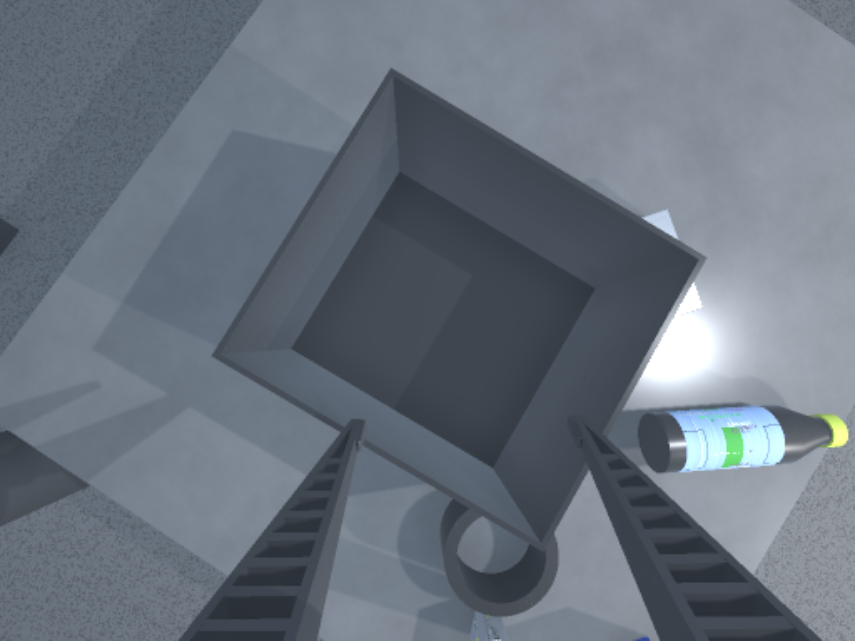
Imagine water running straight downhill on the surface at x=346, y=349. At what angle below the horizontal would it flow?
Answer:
0°
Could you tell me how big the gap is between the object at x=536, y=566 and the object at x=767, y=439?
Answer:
110 millimeters
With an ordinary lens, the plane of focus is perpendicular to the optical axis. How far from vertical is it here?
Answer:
87°
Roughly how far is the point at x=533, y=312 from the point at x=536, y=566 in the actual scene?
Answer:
228 millimeters
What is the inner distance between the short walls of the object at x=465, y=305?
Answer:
222 millimeters
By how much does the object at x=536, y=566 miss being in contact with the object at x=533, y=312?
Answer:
8 millimeters
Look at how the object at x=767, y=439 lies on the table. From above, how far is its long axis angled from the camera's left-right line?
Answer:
3°
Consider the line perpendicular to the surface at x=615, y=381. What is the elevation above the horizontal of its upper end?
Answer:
0°
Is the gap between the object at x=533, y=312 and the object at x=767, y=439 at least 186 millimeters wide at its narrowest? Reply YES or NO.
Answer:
NO
